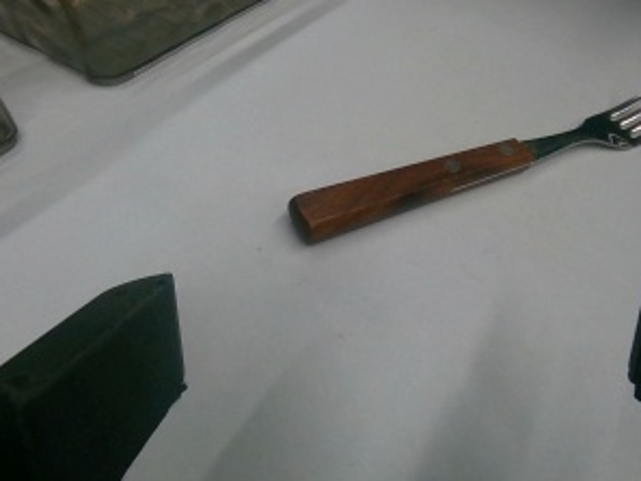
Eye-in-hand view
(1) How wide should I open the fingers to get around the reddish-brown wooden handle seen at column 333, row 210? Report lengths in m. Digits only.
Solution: 0.015
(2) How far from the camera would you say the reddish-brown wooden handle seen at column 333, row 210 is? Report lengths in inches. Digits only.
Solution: 6.0
